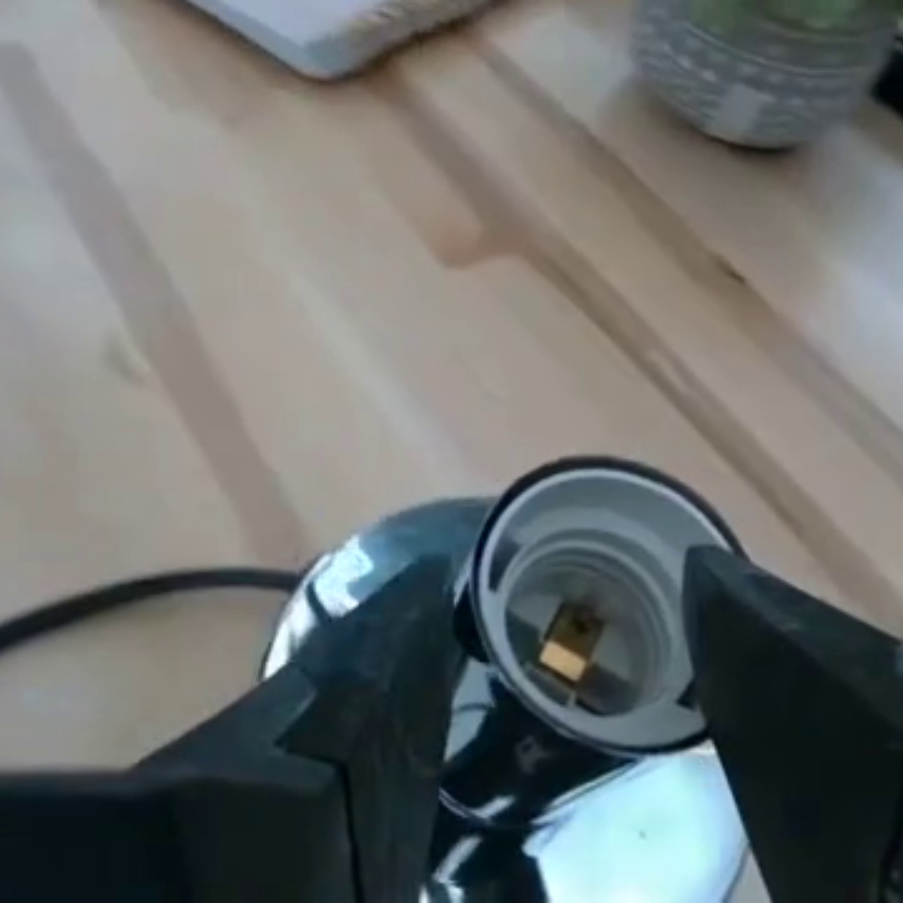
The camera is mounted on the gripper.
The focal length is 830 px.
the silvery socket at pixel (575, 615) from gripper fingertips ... 1.1 cm
